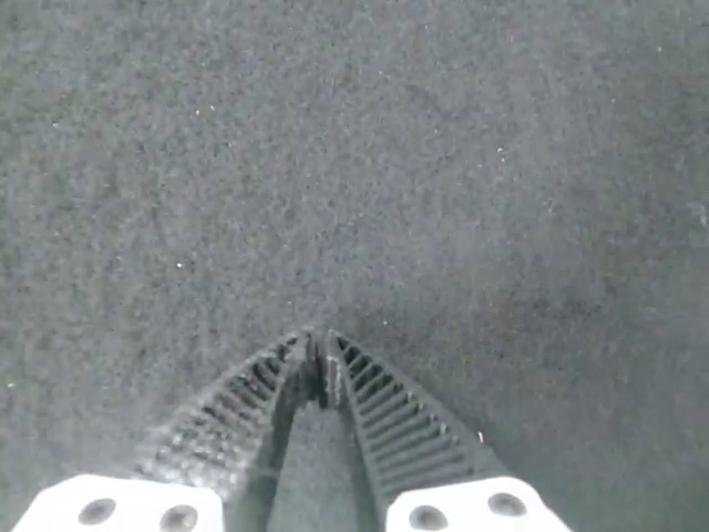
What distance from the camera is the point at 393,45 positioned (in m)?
0.178

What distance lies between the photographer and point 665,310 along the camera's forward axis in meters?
0.167

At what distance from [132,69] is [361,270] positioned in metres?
0.109

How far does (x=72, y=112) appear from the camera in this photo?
17.7 cm

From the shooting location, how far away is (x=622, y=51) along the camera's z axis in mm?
175

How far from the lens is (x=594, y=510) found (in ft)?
0.529

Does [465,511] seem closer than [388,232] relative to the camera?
Yes

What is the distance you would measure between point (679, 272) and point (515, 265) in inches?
2.14

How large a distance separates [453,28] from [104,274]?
149 mm

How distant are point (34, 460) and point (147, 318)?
0.061 meters

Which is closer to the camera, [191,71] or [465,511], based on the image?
[465,511]

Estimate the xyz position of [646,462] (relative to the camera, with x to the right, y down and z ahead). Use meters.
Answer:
(0.089, 0.064, 0.163)

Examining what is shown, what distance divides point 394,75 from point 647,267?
10.8 cm

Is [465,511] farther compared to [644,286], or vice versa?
[644,286]

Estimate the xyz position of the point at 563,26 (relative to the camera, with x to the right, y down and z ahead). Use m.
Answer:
(0.067, -0.084, 0.176)

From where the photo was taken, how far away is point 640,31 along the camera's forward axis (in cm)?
17.5

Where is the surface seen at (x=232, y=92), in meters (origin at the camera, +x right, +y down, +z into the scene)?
(-0.050, -0.062, 0.178)

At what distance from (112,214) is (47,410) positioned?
2.76 inches

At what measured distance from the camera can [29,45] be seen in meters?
0.180

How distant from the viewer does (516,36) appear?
0.176m

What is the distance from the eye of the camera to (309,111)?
175 millimetres
